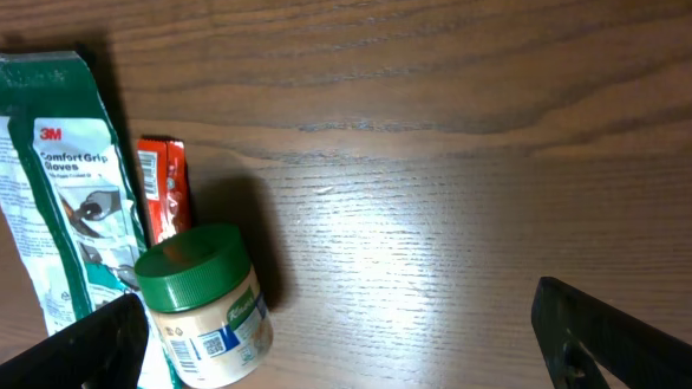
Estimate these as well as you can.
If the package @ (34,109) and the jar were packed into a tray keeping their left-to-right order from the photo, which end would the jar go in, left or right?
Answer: right
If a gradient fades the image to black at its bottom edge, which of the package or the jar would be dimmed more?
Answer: the jar
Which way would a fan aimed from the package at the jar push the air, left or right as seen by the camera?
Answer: right
